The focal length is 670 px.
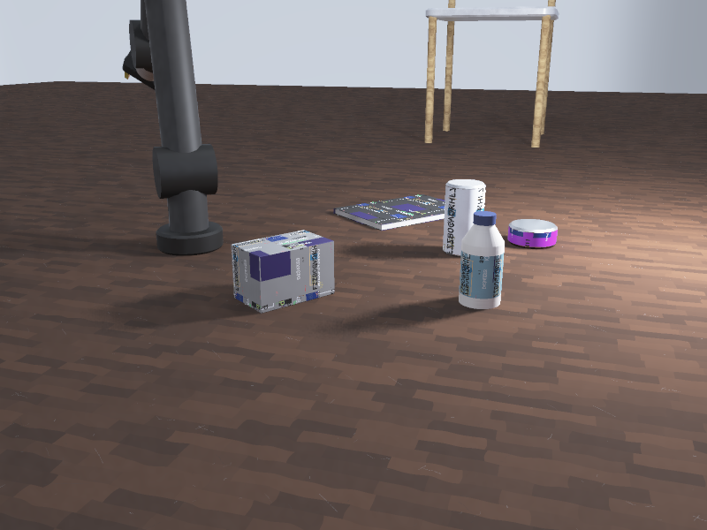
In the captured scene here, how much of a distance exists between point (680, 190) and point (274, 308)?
1.204m

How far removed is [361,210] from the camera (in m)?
1.395

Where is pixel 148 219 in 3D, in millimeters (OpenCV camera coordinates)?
(-418, -93, 1373)

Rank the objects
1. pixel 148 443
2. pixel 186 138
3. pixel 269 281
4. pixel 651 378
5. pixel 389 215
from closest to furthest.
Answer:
pixel 148 443 < pixel 651 378 < pixel 269 281 < pixel 186 138 < pixel 389 215

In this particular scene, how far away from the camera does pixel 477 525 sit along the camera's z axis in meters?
0.500

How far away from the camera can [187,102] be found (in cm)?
110.9

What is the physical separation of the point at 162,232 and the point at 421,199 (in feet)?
1.973

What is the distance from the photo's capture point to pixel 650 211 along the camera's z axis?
1.442 metres

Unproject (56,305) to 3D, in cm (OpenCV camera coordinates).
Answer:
(-40.8, 5.5, 92.1)

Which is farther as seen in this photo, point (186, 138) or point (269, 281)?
point (186, 138)

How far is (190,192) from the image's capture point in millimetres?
1125

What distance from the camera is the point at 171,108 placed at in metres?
1.100

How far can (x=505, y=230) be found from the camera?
1.290 meters

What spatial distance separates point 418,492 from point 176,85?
811 mm

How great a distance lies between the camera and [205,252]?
3.753 ft

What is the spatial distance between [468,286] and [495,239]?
7.3cm

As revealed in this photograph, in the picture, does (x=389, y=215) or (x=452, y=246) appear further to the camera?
(x=389, y=215)

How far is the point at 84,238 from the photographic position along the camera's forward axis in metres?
1.235

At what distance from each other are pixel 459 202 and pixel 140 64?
638 millimetres

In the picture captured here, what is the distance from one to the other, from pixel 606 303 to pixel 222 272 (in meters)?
0.572

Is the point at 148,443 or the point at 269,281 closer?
the point at 148,443

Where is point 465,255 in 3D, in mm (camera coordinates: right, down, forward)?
(150, -12, 900)

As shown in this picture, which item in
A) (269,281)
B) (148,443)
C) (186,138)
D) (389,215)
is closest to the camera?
(148,443)
